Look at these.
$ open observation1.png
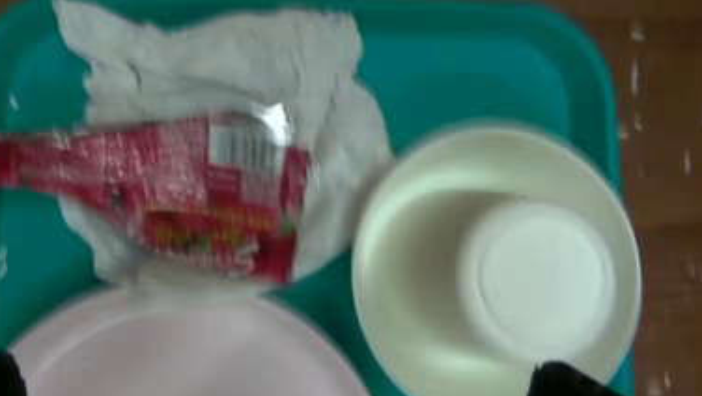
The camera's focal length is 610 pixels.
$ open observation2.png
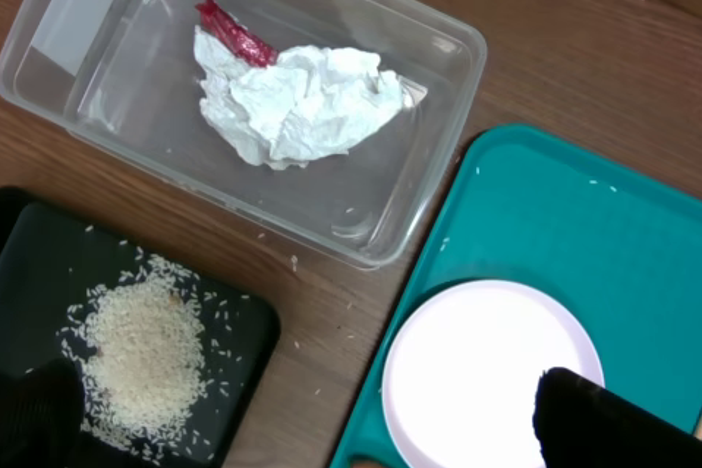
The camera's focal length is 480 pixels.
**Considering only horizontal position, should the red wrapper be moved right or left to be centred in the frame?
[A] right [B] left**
A

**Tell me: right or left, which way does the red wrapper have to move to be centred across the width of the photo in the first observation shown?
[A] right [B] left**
A

